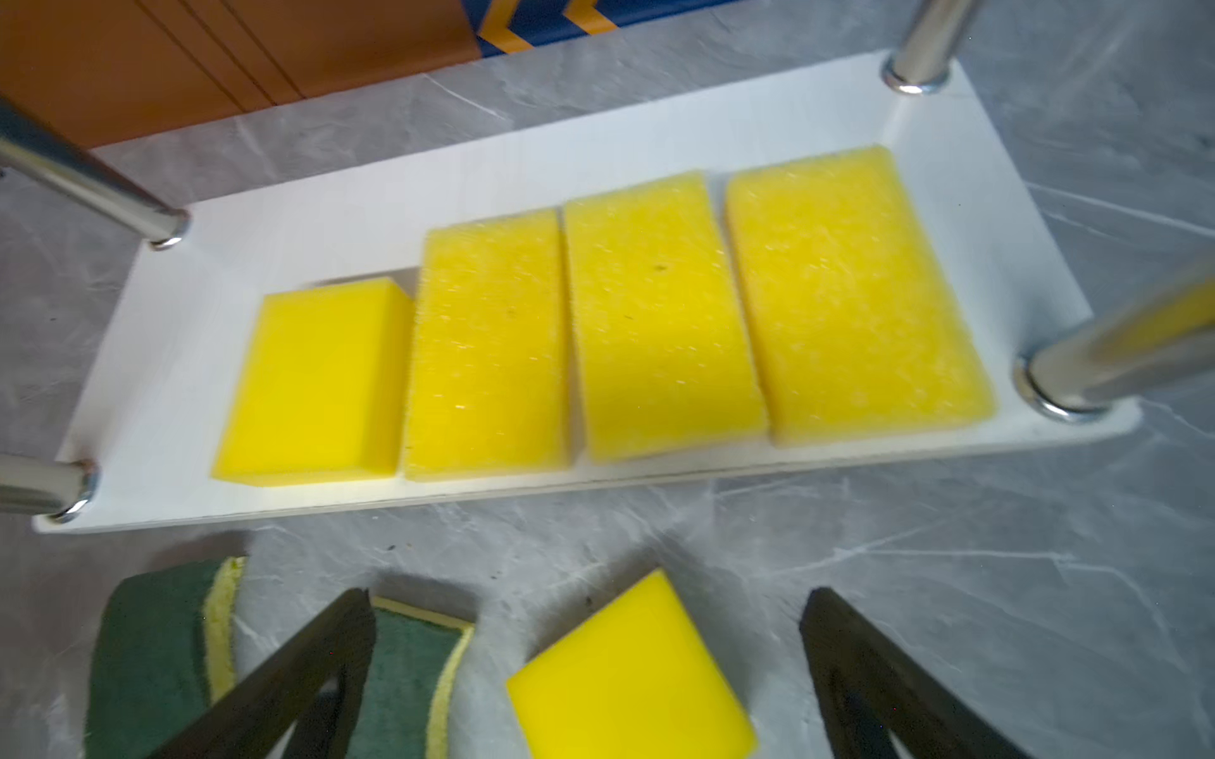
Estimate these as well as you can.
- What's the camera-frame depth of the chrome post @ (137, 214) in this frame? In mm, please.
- About 264 millimeters.
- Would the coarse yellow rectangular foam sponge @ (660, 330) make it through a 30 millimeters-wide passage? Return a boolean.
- False
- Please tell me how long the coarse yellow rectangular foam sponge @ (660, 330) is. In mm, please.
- About 112 millimeters.
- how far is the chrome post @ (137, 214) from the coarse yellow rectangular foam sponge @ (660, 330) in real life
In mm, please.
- About 333 millimeters.
